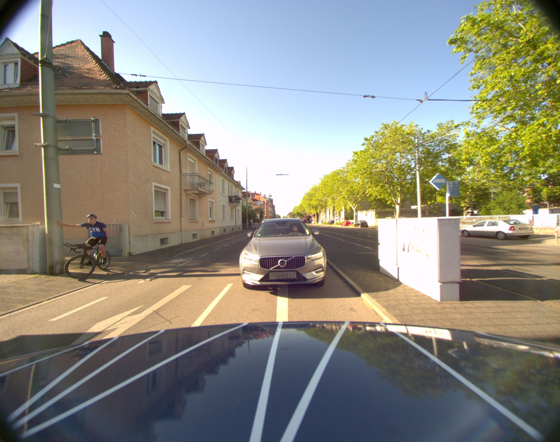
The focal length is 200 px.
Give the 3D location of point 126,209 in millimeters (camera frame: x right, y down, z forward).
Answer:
(-7243, -660, 9233)

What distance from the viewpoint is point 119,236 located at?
352 inches

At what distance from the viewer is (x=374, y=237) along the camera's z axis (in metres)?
15.6

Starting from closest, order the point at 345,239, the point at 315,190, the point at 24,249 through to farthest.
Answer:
the point at 24,249 → the point at 345,239 → the point at 315,190

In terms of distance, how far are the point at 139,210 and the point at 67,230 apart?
4.13 m

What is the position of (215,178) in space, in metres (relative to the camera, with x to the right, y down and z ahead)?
(-7.14, -4.93, 21.53)

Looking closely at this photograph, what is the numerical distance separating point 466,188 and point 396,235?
52.7 m

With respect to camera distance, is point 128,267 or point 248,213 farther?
point 248,213

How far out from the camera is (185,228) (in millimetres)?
14679

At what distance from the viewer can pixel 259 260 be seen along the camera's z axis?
153 inches

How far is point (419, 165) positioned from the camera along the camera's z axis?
30001mm

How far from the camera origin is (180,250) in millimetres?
11752

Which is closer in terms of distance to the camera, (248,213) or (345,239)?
(345,239)

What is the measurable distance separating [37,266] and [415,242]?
9.99 m

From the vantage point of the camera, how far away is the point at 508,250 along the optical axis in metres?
8.92

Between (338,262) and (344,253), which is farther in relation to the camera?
(344,253)

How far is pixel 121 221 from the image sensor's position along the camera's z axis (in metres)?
9.26

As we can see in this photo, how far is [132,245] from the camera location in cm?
942

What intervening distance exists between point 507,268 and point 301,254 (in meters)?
6.42

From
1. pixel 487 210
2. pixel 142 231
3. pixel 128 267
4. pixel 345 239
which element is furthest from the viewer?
pixel 487 210

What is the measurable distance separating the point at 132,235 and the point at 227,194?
16840 millimetres

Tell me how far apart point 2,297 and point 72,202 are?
20.2 feet

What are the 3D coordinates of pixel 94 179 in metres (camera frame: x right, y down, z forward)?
(-8.72, -2.02, 9.20)
